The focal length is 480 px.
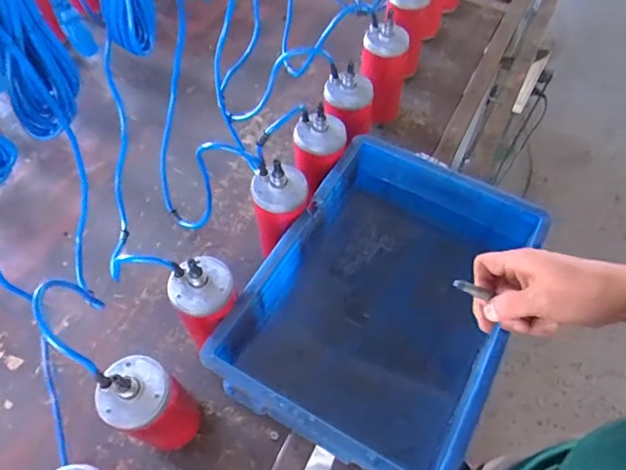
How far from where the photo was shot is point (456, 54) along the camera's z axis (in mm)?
1046

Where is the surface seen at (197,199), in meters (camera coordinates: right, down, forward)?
(-0.199, -0.062, 0.828)

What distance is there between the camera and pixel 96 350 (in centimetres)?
70.4

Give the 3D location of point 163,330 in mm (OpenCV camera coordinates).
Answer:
(-218, 139, 702)

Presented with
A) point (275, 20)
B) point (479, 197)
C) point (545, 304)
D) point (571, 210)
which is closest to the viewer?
point (545, 304)

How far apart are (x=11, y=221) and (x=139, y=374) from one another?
470mm

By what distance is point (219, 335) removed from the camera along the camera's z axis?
0.55m

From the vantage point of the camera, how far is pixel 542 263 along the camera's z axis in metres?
0.46

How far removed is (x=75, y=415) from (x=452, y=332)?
1.826 feet

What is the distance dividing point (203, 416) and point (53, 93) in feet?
1.42

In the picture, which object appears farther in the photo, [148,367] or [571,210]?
[571,210]

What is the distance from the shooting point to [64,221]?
797 mm

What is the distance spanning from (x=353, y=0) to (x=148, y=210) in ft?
2.28

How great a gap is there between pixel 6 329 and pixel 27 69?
0.42 meters

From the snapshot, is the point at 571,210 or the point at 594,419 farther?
the point at 571,210

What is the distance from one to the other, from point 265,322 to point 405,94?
0.57 m

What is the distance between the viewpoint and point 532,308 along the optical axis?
1.455 ft

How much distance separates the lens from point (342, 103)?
73.4 centimetres

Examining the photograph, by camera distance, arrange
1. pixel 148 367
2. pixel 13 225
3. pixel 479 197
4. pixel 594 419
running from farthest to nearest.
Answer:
pixel 594 419, pixel 13 225, pixel 479 197, pixel 148 367

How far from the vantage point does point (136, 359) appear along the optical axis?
511 mm

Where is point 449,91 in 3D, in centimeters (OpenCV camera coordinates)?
(28.9, -30.4, 102.3)

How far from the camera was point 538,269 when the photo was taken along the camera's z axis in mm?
454
